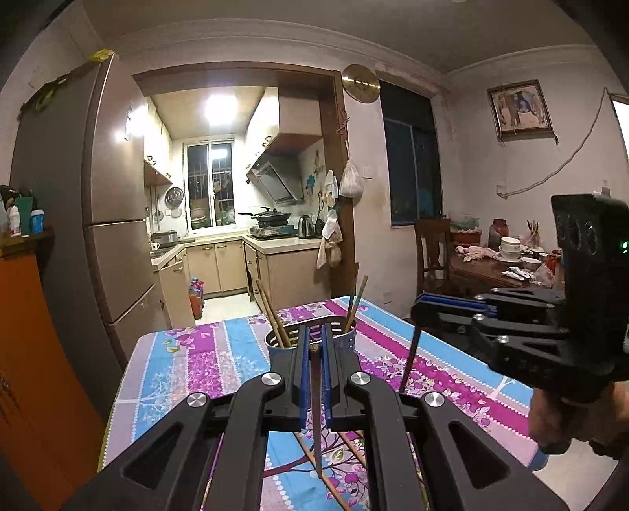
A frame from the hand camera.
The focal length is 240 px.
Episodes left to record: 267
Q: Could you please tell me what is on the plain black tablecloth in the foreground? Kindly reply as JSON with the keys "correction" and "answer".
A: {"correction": "The tablecloth is not plain black; it is patterned in blue, pink, purple and white.", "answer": "A basket-like container and some thin sticks are on it."}
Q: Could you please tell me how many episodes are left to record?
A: 267 episodes
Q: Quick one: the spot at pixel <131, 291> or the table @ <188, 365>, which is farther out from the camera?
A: spot at pixel <131, 291>
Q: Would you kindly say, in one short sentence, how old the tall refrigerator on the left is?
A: I'm sorry, but the refrigerator's age can't be told from this photo.
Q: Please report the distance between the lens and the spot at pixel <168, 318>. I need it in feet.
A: 5.1
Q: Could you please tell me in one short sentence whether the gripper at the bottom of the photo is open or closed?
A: The gripper looks nearly closed, with its two blue-edged fingertips close together around a thin brown stick.
